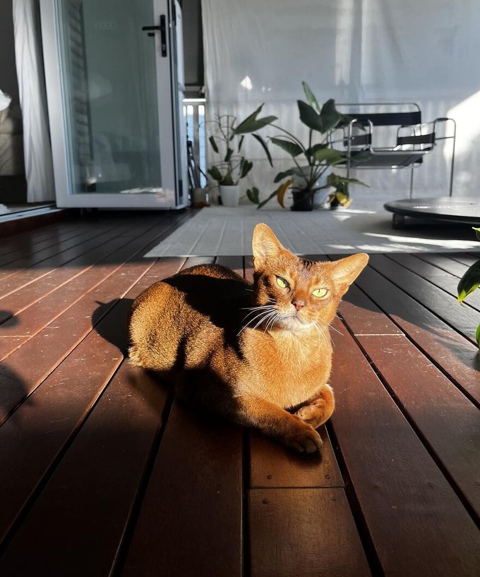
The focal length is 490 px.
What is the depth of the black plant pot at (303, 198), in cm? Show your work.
Edge pixels: (292, 200), (313, 200)
True size ≈ 23.1 cm
Apparent size = 313 - 292 = 21 px
Distance from the camera = focal length * true size / apparent size = 490 * 23.1 / 21 = 539.0 cm
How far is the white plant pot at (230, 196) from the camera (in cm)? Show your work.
Edge pixels: (229, 185), (229, 207)
True size ≈ 28.7 cm
Apparent size = 207 - 185 = 22 px
Distance from the camera = focal length * true size / apparent size = 490 * 28.7 / 22 = 639.2 cm
